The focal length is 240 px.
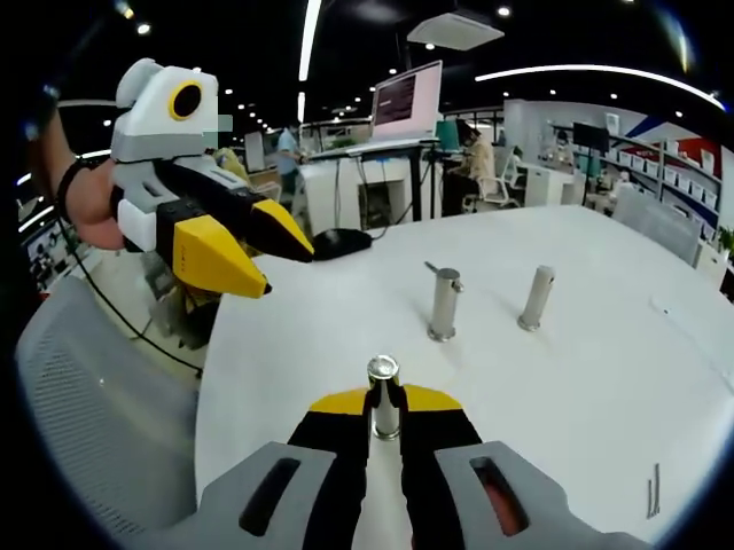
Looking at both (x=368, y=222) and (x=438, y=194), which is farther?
(x=368, y=222)

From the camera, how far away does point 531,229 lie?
1.475 feet

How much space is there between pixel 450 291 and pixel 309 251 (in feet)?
0.364

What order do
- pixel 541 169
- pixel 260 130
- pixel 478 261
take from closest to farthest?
1. pixel 478 261
2. pixel 541 169
3. pixel 260 130

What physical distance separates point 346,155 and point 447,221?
25.8cm

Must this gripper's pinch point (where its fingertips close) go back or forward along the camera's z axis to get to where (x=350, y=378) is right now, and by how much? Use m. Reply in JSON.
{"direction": "forward", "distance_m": 0.053}

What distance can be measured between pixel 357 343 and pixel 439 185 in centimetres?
212.5

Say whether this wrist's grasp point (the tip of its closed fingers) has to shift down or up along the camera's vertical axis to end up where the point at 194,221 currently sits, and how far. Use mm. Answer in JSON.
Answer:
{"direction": "up", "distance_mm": 86}

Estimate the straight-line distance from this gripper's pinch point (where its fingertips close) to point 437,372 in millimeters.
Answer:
68

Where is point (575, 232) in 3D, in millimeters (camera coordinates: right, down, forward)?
(476, -116, 442)

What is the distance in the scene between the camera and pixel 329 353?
20.4 centimetres

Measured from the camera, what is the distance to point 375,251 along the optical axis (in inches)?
15.00

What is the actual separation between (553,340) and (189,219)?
28.6cm

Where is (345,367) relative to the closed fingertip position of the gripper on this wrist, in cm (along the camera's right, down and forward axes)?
(-3.2, 1.0, 6.4)

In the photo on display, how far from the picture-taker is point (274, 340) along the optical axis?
0.218 meters

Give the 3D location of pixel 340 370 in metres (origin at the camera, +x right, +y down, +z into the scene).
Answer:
(-0.032, 0.074, 0.186)

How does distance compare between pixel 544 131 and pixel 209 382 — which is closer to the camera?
pixel 209 382

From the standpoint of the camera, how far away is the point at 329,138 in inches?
181.24

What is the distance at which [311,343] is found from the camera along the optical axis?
21.5 cm

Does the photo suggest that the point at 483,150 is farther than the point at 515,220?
Yes

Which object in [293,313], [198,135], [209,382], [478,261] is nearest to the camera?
[198,135]

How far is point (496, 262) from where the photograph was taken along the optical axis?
1.072 ft

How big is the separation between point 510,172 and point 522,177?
0.186 meters

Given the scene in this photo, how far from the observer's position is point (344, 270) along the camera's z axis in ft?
1.089

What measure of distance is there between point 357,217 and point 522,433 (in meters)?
1.893

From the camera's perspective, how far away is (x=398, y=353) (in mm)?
200

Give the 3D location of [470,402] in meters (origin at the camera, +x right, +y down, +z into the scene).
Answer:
(0.066, 0.089, 0.151)
